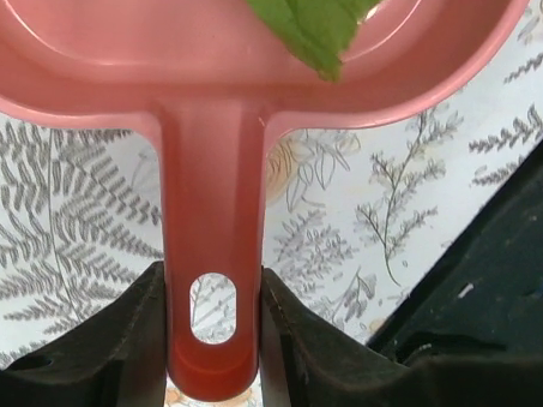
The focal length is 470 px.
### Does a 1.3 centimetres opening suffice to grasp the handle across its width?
no

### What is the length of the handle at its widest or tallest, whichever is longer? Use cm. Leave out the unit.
8.0

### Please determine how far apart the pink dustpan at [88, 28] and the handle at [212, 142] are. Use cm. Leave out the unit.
5.4

